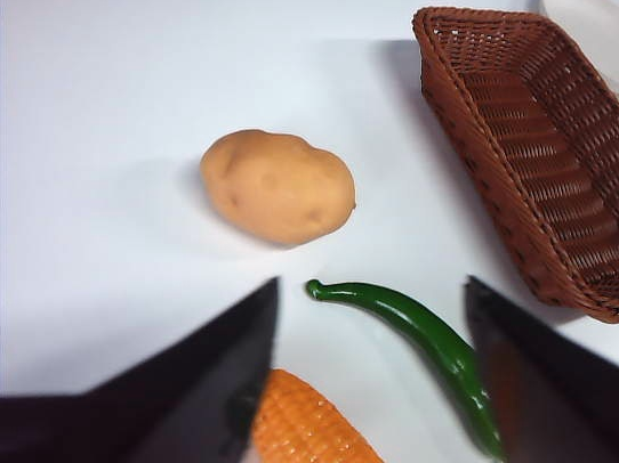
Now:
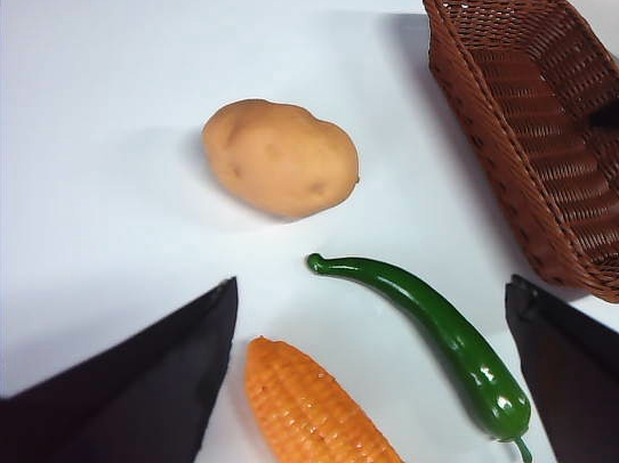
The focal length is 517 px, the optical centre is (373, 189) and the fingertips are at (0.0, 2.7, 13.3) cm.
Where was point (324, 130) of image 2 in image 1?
[320, 158]
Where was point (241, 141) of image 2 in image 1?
[239, 171]
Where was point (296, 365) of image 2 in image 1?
[296, 393]
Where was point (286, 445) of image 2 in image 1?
out of view
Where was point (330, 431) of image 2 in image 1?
[330, 459]
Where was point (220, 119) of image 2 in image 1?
[218, 149]
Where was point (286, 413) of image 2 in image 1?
[286, 442]
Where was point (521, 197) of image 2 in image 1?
[515, 219]
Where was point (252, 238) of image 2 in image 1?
[251, 266]
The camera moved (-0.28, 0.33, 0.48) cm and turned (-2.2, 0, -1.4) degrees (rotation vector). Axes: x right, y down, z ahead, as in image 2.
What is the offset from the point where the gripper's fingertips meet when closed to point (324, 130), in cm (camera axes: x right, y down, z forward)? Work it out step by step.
In image 1: (320, 158)
Lens distortion: small
Corrected for the turn = (320, 158) rotated by (2.2, 0, 1.4) degrees = (321, 137)
Parallax in y = 137 − 130 = 7 px, too small to triangulate
Estimated depth ≈ 29.8 cm
Right of the camera = (x − centre x) × depth ÷ focal length = (324 − 373) × 29.8 ÷ 517 = -2.8 cm
Down from the camera = (y − centre y) × depth ÷ focal length = (130 − 189) × 29.8 ÷ 517 = -3.4 cm
From the fingertips = (right, down, depth) − fingertips = (-2.8, -3.4, 29.8) − (0.0, 2.7, 13.3) = (-2.8, -6.1, 16.5) cm
Is that point where the fingertips would close? no
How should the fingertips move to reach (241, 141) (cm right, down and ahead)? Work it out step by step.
In image 1: (239, 171)
Lens distortion: small
Corrected for the turn = (239, 171) rotated by (2.2, 0, 1.4) degrees = (239, 148)
Parallax in y = 148 − 141 = 7 px, too small to triangulate
Estimated depth ≈ 28.2 cm
Right of the camera = (x − centre x) × depth ÷ focal length = (241 − 373) × 28.2 ÷ 517 = -7.2 cm
Down from the camera = (y − centre y) × depth ÷ focal length = (141 − 189) × 28.2 ÷ 517 = -2.6 cm
From the fingertips = (right, down, depth) − fingertips = (-7.2, -2.6, 28.2) − (0.0, 2.7, 13.3) = (-7.2, -5.3, 14.9) cm
Is that point where the fingertips would close? no
